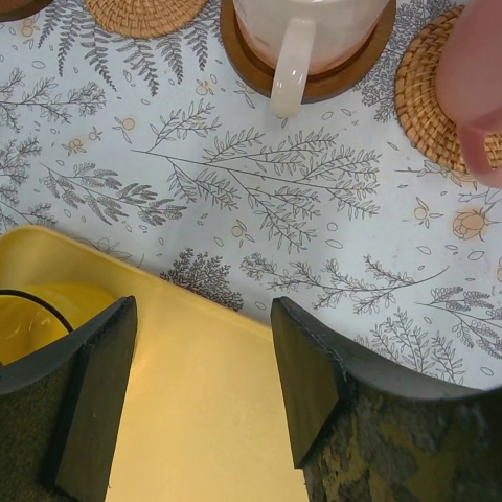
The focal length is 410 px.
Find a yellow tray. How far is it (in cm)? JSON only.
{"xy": [203, 436], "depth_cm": 27.8}
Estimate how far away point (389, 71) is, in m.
0.26
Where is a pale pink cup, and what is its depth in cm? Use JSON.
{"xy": [486, 72], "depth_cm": 18.1}
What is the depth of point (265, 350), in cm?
27.1
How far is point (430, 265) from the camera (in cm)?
25.8
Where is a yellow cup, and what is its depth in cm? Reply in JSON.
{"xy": [3, 324], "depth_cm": 24.9}
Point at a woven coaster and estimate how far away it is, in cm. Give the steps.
Location: (131, 18)
Opposite edges: (95, 18), (191, 18)
Size in pixels = 191 - 95 = 96 px
Physical size: about 6.8 cm
Distance from the camera = focal length * physical size / size in pixels = 410 * 6.8 / 96 = 29.0 cm
